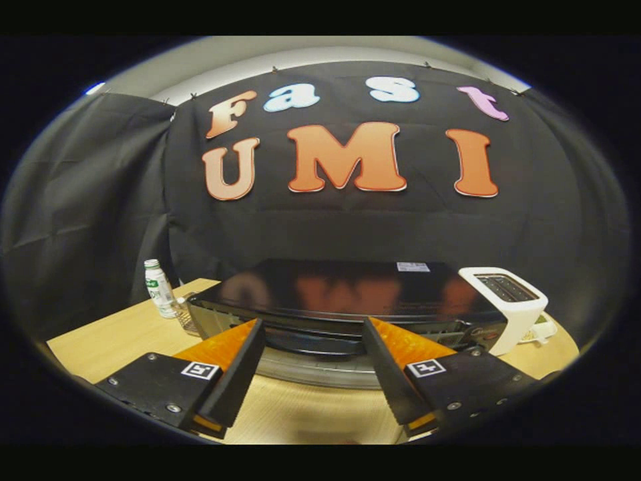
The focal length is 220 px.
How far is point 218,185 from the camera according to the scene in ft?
2.875

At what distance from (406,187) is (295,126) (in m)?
0.486

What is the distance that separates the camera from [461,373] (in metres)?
0.062

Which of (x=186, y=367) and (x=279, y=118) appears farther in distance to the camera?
(x=279, y=118)

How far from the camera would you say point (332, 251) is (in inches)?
30.41

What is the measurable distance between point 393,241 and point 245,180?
63.4 cm

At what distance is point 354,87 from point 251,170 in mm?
570

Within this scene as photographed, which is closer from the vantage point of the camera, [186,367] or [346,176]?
[186,367]

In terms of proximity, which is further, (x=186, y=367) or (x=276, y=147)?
(x=276, y=147)

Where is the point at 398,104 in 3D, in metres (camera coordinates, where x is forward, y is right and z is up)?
(0.610, 0.287, 0.570)

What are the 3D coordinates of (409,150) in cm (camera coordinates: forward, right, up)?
(63.7, 30.0, 34.9)

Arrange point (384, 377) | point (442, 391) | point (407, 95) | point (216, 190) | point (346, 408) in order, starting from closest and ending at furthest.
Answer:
point (442, 391) < point (384, 377) < point (346, 408) < point (407, 95) < point (216, 190)

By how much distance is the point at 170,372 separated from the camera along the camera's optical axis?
62 millimetres

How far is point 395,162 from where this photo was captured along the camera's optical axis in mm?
657

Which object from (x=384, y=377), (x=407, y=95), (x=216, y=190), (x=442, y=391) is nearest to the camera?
(x=442, y=391)

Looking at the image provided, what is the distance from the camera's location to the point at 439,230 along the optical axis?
65.7cm

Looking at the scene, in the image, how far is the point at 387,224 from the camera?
2.312 ft

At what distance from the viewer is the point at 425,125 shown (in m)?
0.602

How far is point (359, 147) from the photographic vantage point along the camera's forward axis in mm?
679

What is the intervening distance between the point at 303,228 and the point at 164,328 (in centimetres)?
59.4

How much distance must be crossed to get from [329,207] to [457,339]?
628 mm

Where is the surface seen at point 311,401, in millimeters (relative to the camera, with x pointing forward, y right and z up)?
(230, -11, -262)

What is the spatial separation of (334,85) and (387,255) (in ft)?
2.561
